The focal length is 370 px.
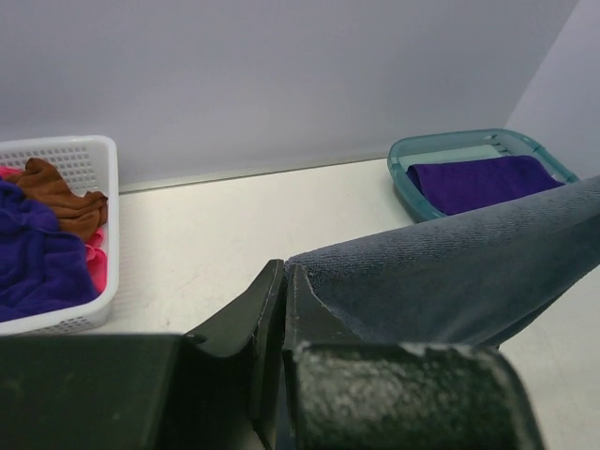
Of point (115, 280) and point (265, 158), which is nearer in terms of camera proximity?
point (115, 280)

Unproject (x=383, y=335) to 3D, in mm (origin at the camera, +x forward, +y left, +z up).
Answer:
(176, -41, -51)

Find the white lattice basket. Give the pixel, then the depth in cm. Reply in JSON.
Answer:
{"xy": [70, 150], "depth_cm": 61.4}

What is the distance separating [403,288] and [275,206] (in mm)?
550

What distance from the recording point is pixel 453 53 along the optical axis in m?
0.719

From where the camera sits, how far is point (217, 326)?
83mm

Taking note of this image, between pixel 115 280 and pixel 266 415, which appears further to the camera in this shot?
pixel 115 280

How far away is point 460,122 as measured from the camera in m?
0.883

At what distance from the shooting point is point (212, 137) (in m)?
0.698

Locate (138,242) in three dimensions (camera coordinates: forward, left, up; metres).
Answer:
(0.617, 0.269, -0.022)

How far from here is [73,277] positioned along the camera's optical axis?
50.2 centimetres

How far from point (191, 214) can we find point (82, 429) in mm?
667

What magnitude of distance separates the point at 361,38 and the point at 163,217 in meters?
0.467

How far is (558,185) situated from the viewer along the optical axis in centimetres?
74.7

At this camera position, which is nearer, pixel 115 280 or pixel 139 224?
pixel 115 280

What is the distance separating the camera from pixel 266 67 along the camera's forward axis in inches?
24.51

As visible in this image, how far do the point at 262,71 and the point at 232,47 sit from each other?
0.212ft

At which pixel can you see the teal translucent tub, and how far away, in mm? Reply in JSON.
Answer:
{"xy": [441, 142], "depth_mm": 812}

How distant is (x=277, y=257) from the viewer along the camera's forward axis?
24.62 inches
